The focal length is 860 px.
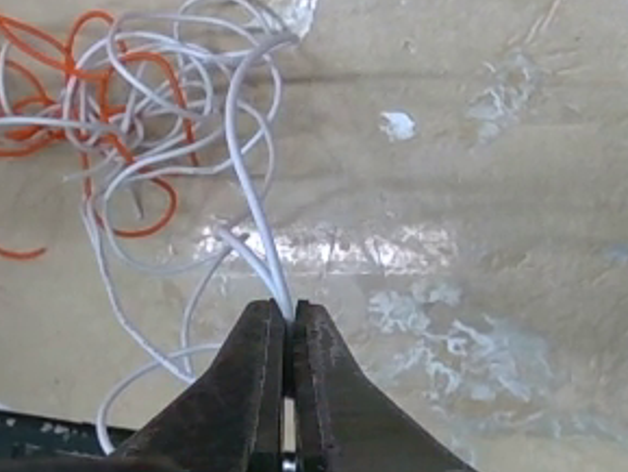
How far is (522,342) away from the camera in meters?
0.248

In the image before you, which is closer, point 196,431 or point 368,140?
point 196,431

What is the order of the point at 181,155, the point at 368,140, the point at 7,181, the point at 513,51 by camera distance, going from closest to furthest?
the point at 513,51 → the point at 368,140 → the point at 181,155 → the point at 7,181

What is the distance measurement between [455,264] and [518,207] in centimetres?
2.5

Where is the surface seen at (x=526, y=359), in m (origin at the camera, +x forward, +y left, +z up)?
(0.249, -0.061, -0.036)

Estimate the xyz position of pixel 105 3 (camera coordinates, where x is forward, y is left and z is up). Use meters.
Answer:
(0.283, 0.070, 0.078)

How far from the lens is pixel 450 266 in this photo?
0.253 meters

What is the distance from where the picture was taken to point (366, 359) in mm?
270

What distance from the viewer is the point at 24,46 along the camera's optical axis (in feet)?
0.981

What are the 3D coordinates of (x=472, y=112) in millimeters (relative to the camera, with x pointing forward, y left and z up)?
(241, -45, 35)

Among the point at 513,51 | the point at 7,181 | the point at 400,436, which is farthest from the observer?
the point at 7,181

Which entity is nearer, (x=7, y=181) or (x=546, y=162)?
(x=546, y=162)

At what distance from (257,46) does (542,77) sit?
0.282ft

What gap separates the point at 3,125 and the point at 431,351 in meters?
0.172

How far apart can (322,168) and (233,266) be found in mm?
47

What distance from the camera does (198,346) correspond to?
0.959 ft

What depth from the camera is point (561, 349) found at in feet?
0.802

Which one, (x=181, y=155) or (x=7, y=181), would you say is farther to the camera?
(x=7, y=181)

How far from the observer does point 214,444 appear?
8.5cm

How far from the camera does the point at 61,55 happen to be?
29.4cm

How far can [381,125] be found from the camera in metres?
0.253

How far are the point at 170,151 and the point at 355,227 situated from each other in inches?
2.71

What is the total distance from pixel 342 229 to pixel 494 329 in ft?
0.178
